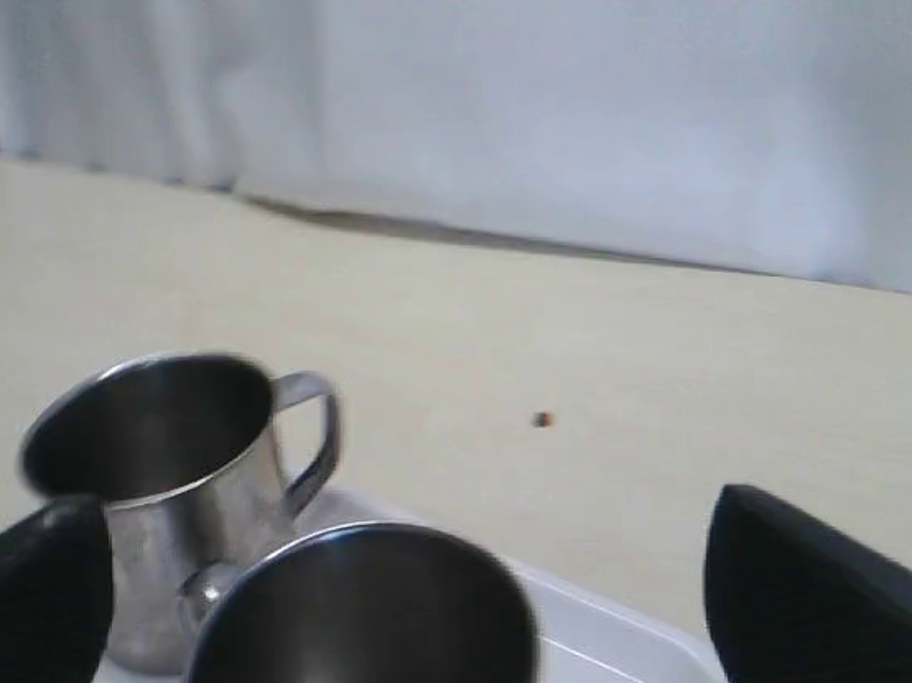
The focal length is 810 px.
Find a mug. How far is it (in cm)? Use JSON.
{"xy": [369, 659], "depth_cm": 23.7}
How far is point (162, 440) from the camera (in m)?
0.31
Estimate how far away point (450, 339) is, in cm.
45.1
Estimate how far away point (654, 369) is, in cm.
40.7
